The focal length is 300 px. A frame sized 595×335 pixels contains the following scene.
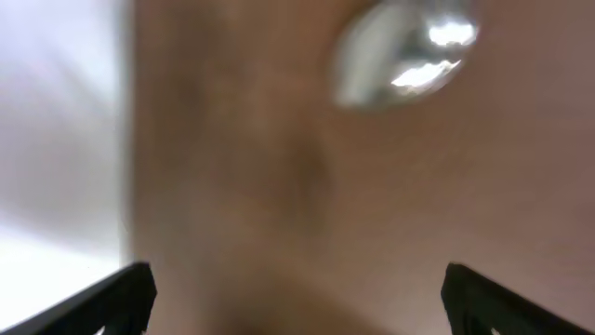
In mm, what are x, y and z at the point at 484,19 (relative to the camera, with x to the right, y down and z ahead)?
(78, -60, 122)

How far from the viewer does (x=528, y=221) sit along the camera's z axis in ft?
0.467

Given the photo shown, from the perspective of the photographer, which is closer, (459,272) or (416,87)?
(459,272)

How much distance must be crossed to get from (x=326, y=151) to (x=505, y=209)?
0.309 feet

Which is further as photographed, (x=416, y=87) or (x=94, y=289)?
(x=416, y=87)

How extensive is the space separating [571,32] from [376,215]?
0.383ft

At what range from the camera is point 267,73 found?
0.578 feet

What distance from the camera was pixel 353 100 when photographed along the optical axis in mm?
159

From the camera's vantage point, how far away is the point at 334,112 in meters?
0.166

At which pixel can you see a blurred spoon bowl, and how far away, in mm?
(409, 51), 137 mm

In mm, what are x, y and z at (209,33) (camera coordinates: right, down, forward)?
(-52, -81, 184)

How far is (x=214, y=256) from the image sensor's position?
267 millimetres

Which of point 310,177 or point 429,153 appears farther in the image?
point 310,177

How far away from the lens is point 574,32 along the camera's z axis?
4.41 inches

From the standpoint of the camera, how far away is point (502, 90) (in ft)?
0.421

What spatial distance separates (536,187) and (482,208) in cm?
2.4

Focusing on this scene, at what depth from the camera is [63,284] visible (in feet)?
0.991

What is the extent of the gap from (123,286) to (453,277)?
3.65 inches
